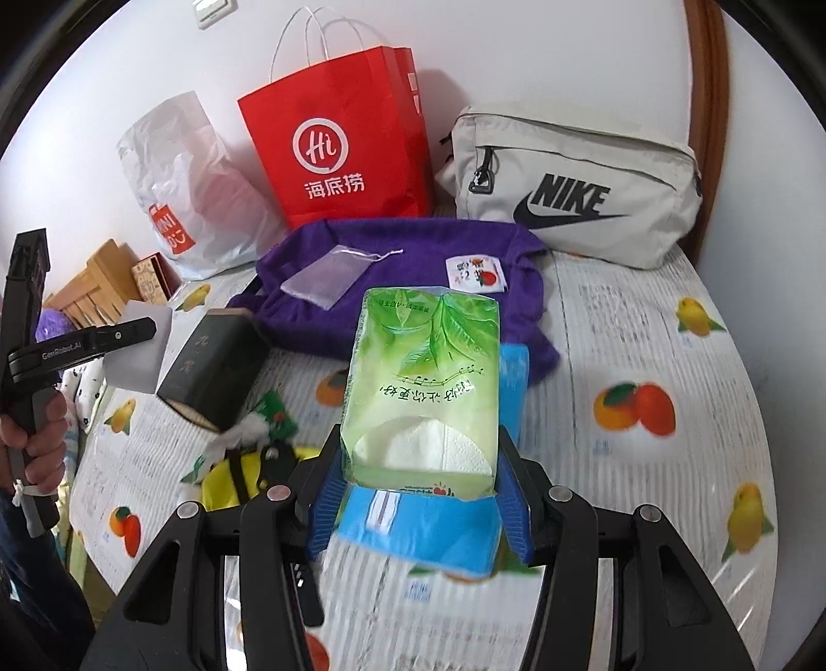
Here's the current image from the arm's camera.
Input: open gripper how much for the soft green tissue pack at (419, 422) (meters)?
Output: ~0.053 meters
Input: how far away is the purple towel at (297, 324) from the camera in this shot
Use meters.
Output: ~0.298 meters
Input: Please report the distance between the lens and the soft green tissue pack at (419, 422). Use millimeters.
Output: ~103 millimeters
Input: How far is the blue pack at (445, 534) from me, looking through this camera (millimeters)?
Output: ~146 millimeters
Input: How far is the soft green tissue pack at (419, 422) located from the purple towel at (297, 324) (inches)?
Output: ~9.2 inches
